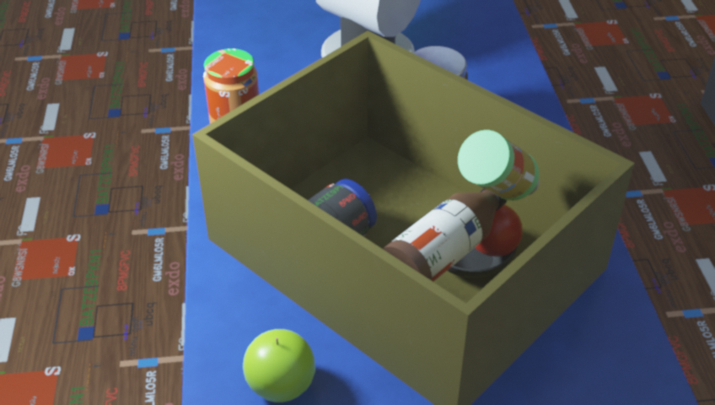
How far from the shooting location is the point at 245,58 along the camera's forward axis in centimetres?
123.4

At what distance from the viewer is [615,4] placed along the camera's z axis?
112.94 inches

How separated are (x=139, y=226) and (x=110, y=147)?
1.032 ft

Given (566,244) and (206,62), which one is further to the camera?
(206,62)

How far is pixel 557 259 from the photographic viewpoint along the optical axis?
3.247 ft

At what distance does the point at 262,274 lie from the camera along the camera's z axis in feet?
3.702

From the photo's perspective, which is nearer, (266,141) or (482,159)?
(482,159)

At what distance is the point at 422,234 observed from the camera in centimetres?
99.3

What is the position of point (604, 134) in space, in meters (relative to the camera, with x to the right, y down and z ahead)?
(0.635, -0.175, 2.396)

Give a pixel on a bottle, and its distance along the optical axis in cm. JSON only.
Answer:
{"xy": [447, 233], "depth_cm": 100.2}

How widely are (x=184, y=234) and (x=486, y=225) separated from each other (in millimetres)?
1218

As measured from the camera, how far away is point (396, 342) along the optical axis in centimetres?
98.8

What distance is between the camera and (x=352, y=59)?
4.002 ft

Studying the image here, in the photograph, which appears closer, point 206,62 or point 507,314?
point 507,314

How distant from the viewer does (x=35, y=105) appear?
2.492 metres

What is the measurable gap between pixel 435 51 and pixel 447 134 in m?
0.141

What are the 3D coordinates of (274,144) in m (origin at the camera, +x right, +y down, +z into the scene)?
(-0.105, -0.073, 1.179)

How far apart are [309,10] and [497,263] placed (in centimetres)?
66.1
